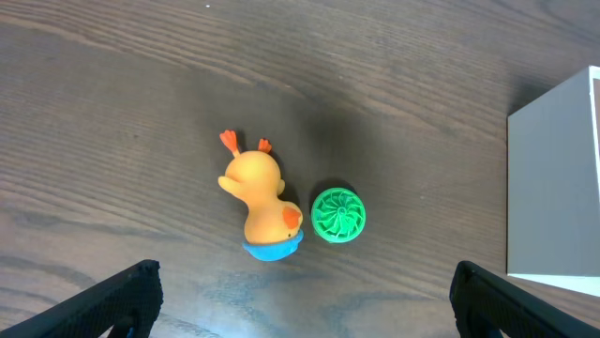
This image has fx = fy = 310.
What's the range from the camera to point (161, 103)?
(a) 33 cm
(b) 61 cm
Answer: a
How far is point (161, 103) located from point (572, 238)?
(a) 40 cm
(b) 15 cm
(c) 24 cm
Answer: a
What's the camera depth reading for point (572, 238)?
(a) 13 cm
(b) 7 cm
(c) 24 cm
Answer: c
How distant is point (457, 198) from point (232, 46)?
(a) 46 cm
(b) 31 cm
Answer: b
